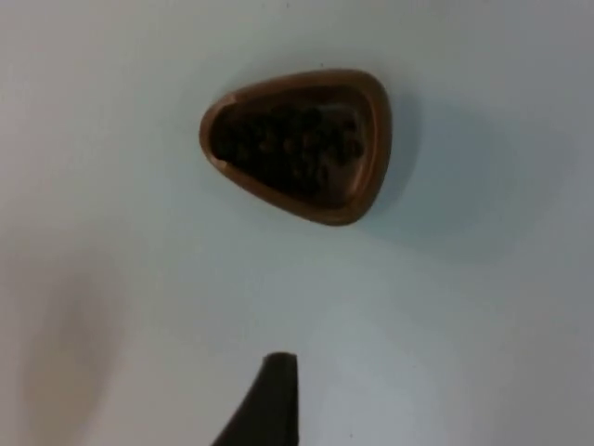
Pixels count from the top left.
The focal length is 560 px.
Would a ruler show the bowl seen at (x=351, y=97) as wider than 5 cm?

Yes

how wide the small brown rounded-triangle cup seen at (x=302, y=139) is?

About 9.6 cm

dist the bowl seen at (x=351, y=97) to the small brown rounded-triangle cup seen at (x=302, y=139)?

About 3.2 cm

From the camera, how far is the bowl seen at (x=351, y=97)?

About 28.0 cm

